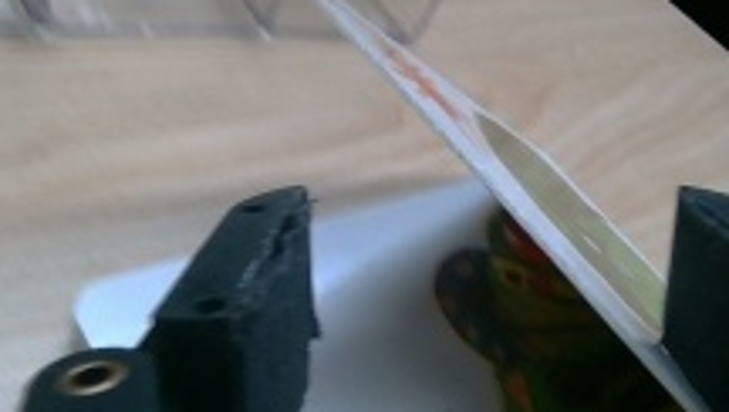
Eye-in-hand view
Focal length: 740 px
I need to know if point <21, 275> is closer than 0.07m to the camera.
no
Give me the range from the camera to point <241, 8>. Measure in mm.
292mm
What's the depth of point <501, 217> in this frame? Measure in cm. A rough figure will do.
27cm
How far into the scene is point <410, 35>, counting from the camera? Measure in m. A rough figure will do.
0.33m
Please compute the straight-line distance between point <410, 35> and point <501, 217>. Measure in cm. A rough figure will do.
11cm
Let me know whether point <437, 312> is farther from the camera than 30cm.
no
